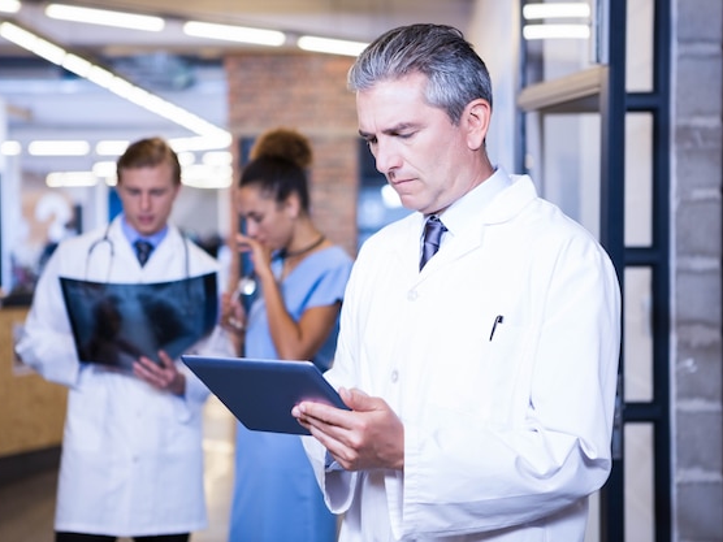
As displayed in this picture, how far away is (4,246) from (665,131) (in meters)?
8.31

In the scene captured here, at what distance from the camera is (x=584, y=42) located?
2.85m

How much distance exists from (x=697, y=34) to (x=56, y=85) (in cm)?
1001

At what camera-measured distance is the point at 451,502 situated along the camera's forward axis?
149cm

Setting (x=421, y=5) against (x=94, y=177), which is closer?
(x=421, y=5)

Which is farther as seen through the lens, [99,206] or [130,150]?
[99,206]

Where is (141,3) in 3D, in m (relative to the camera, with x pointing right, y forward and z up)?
(-1.86, 8.66, 2.26)

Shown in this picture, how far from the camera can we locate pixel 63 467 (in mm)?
2803

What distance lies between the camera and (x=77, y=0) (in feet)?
21.3

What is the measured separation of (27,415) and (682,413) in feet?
14.9

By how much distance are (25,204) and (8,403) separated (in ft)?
15.8

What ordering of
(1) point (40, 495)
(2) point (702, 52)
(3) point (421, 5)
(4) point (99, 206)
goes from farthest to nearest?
(4) point (99, 206), (3) point (421, 5), (1) point (40, 495), (2) point (702, 52)

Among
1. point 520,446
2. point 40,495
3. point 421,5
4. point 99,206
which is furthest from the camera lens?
point 99,206

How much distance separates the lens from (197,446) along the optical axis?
2.87 metres

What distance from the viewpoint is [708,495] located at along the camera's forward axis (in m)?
2.81

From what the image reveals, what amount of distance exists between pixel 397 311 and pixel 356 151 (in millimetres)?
9211

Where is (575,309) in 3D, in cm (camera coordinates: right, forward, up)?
(32, 151, -6)

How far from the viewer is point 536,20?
120 inches

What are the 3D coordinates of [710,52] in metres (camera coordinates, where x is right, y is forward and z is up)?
(0.93, 2.72, 0.58)

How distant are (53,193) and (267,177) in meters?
8.61

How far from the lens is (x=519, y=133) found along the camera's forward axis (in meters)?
3.15

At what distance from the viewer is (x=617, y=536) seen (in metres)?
2.26

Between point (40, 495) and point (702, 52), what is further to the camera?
point (40, 495)
